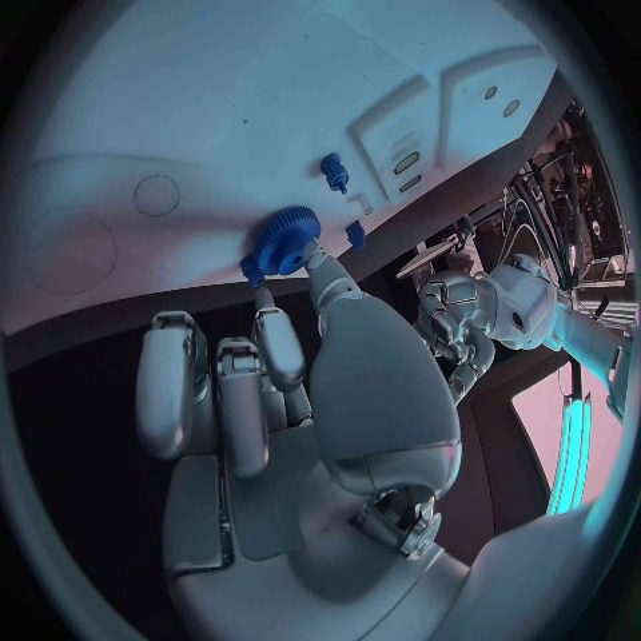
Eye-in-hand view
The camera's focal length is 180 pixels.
the small blue peg @ [331, 166] depth (cm): 9.7
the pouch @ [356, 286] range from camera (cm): No pouch visible
